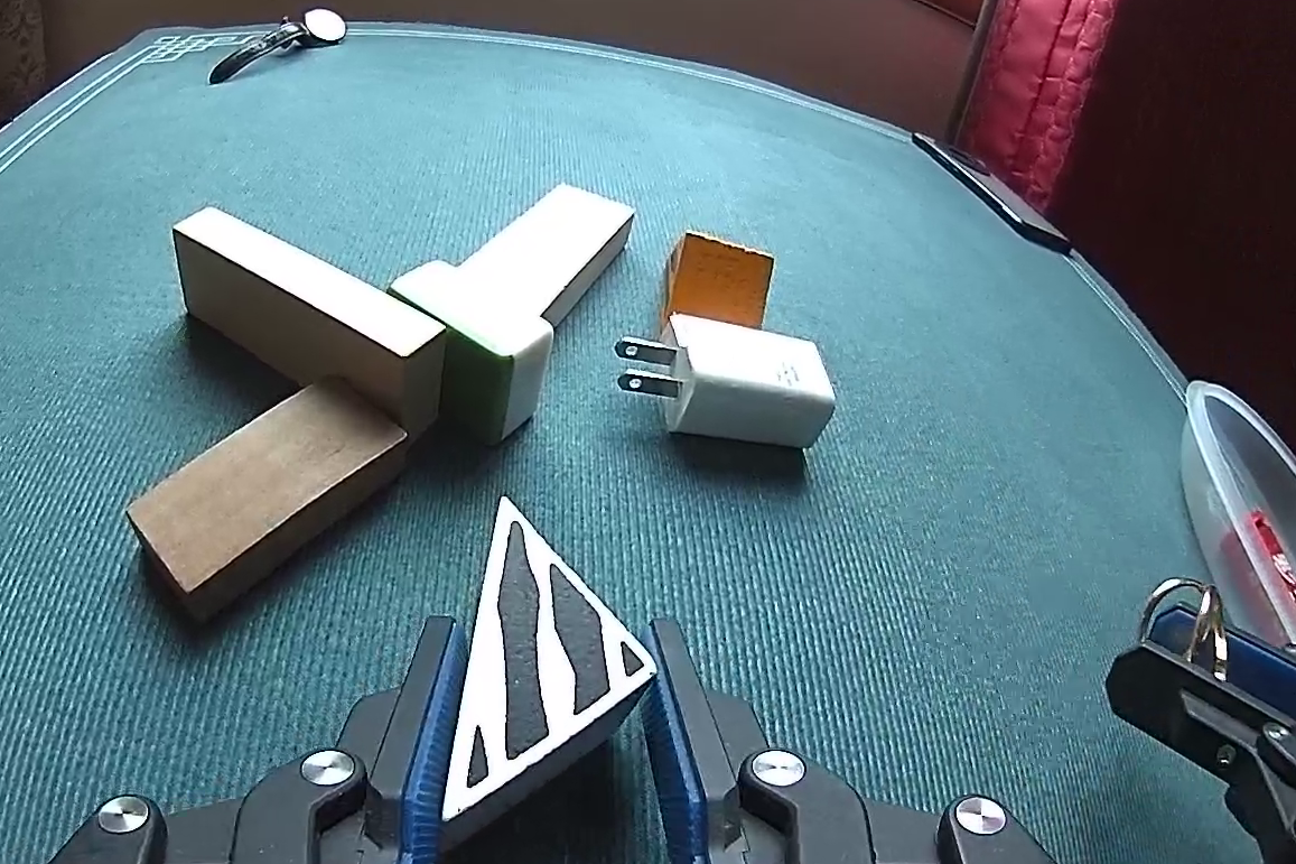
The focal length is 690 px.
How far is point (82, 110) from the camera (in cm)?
29.5
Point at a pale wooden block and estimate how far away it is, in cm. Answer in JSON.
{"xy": [287, 305], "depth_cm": 15.5}
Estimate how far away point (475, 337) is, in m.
0.151
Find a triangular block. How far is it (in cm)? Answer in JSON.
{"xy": [555, 675], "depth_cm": 10.1}
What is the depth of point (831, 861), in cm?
6.2
